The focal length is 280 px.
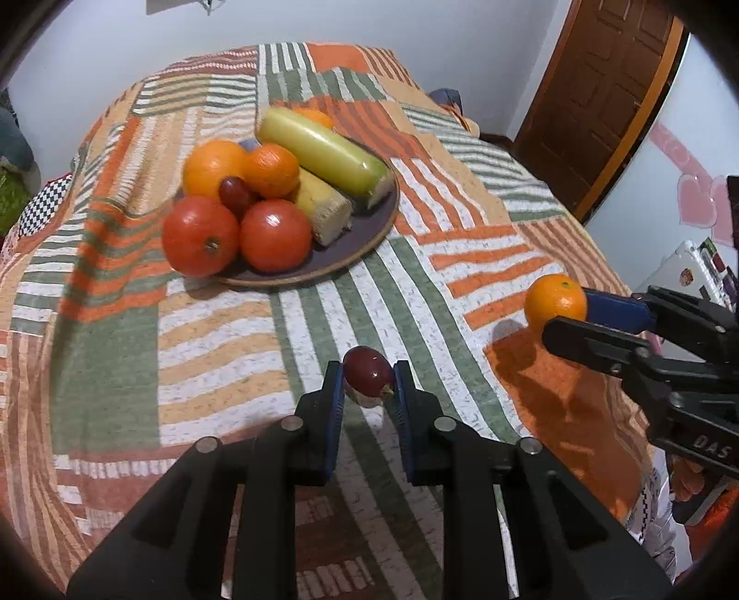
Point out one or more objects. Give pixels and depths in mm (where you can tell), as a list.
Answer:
- wooden door [601,93]
- dark round plate [370,231]: 193 mm
- dark red grape [367,376]: 112 mm

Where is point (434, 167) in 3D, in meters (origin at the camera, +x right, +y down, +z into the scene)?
(0.067, -0.136, 0.270)

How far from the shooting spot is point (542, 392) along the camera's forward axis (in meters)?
0.141

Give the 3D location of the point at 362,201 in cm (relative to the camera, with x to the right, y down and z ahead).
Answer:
(-0.6, -7.0, 19.8)

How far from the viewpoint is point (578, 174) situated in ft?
4.504

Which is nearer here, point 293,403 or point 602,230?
point 293,403

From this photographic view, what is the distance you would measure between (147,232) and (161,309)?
0.090 metres

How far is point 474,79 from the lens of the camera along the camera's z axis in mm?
1271

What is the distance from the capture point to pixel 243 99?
0.307 m

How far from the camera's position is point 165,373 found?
132mm

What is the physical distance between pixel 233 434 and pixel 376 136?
0.326 metres

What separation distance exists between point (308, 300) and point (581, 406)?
7.36 inches

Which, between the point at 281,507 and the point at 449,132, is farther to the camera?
the point at 449,132

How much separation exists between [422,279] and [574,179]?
1964 mm

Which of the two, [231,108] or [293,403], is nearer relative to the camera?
[293,403]

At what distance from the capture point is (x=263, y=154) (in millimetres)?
149

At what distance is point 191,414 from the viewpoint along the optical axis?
0.120 metres

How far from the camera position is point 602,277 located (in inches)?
8.53
